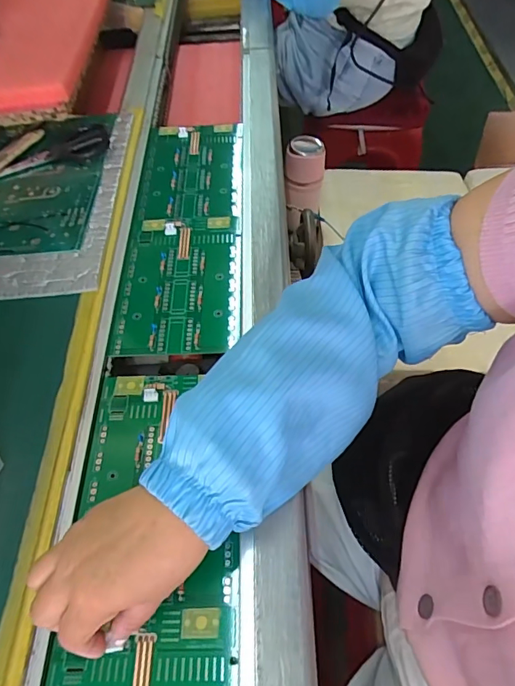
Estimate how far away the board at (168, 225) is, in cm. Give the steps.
Opposite edges: (177, 127), (174, 355)
Physical size ≈ 25.9 cm
Apparent size = sqrt((177 - 174)^2 + (355 - 127)^2) = 228 px
Focal length ≈ 450 px
Distance = focal length * physical size / apparent size = 450 * 25.9 / 228 = 51.1 cm
